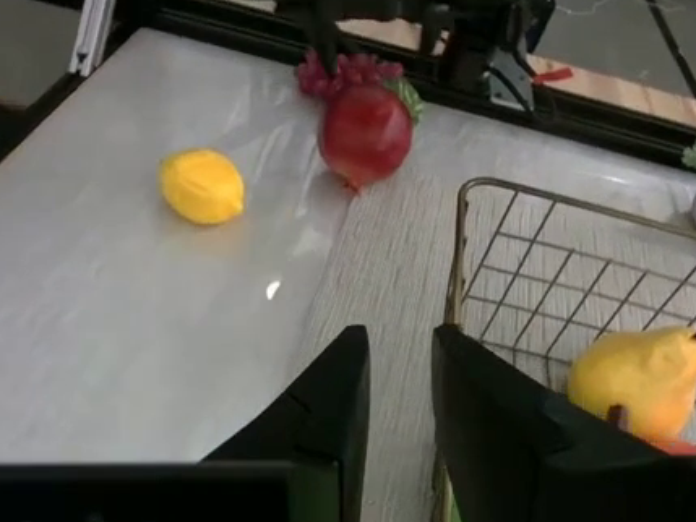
The camera sees the spot at pixel column 565, row 141 at a depth of 0.565 metres.
From the lens, the spot at pixel column 229, row 474 is about 0.035 metres away.
Comparing how far the spot at pixel column 640, row 18 and the spot at pixel column 388, row 226 are from the camera, the nearer is the spot at pixel column 388, row 226.
Measured from the camera, the spot at pixel column 219, row 28 is 0.569 metres away.
The z-distance from the camera to the spot at pixel column 270, row 397 is 0.328 metres.
In this image, the depth of the spot at pixel column 456, row 459 is roughly 0.087 metres.
A string stretched from the spot at pixel column 388, row 226 to the spot at pixel column 565, row 141 would measure 0.258 metres.
